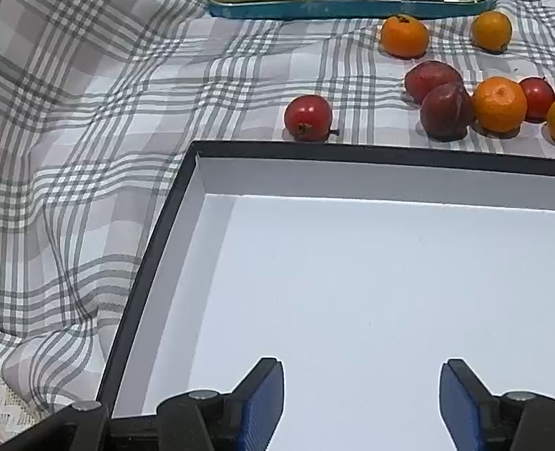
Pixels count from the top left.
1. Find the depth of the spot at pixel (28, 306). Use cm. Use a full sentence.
The estimated depth of the spot at pixel (28, 306) from the camera is 40.1 cm.
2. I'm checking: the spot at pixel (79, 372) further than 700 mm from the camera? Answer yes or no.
No.
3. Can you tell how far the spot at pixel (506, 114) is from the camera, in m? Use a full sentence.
The spot at pixel (506, 114) sits 0.356 m from the camera.
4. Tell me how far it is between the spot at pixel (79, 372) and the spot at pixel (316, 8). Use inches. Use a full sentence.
distance from the spot at pixel (79, 372) to the spot at pixel (316, 8) is roughly 16.3 in
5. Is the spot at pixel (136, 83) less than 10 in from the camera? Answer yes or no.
No.
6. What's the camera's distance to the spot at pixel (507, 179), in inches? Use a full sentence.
From the lens, the spot at pixel (507, 179) is about 12.2 in away.
